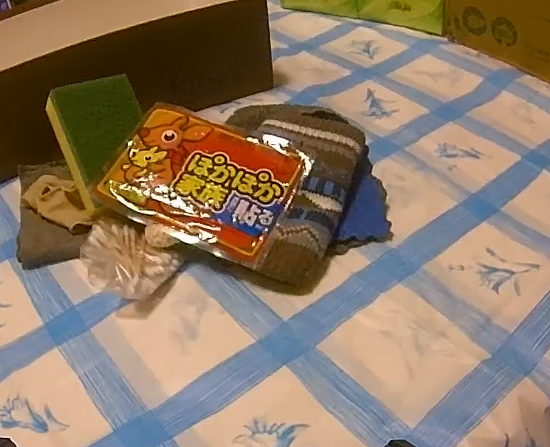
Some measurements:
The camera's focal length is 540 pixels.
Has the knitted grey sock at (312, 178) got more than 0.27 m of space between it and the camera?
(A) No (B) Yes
(B)
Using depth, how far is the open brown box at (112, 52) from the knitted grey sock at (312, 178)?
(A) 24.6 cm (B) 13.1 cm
(A)
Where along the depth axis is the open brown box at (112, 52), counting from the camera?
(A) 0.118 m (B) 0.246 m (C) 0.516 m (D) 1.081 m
(C)
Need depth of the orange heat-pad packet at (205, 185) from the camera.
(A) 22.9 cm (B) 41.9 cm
(B)
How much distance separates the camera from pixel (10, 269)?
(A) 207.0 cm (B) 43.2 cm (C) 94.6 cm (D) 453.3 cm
(B)
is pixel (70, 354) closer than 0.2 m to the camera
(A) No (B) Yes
(A)
